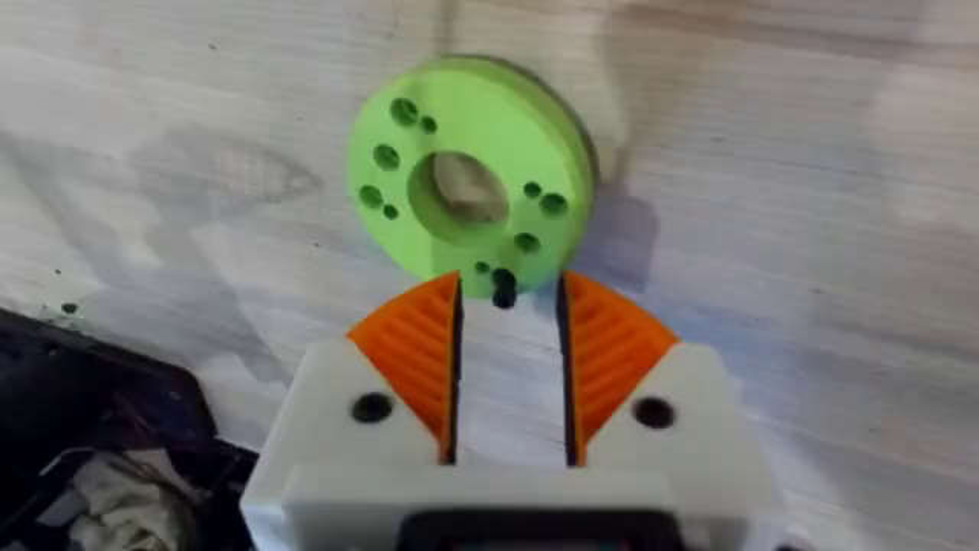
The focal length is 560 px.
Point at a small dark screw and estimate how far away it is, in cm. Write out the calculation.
Location: (502, 286)
Edge pixels: (503, 270), (505, 308)
Apparent span = √((505 - 503)² + (308 - 270)²) = 38 px
True span ≈ 1.4 cm
Depth = focal length × true span / apparent span = 560 × 1.4 / 38 = 20.6 cm
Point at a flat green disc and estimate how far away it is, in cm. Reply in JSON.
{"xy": [458, 124], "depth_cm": 18.0}
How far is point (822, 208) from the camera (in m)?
0.180
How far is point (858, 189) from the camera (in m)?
0.174
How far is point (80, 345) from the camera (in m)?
0.368
